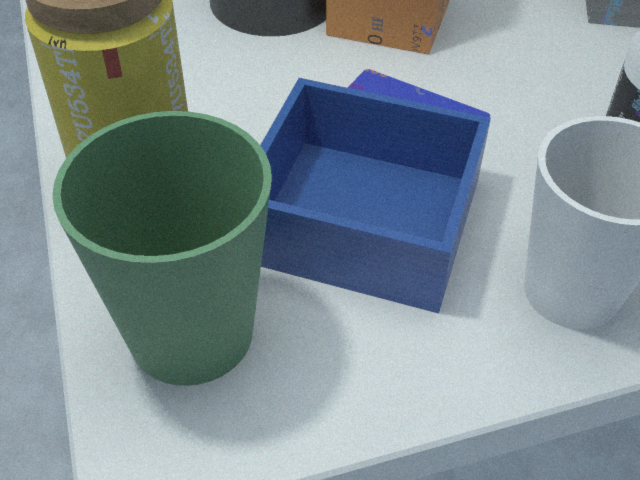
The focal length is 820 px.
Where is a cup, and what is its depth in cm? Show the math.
Pixel: (169, 211)
Opposite edges: (125, 119), (249, 346)
Apparent size = sqrt((249 - 125)^2 + (346 - 119)^2) = 259 px
True size: about 11.3 cm
Depth = focal length * true size / apparent size = 820 * 11.3 / 259 = 35.8 cm
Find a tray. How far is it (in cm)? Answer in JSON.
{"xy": [372, 184], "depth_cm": 44.7}
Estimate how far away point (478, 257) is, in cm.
41.7
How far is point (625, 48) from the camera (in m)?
0.538
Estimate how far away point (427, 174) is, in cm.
45.3
